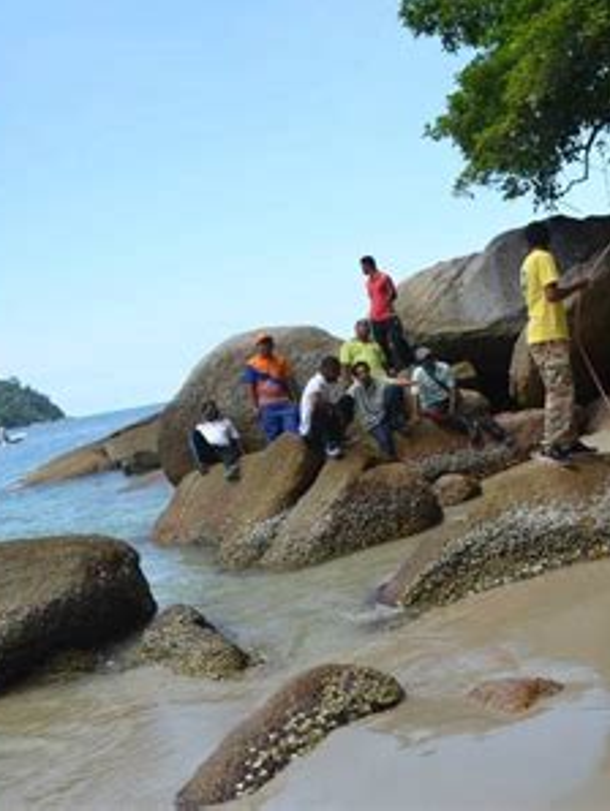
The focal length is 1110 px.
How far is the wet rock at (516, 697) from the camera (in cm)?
460.5
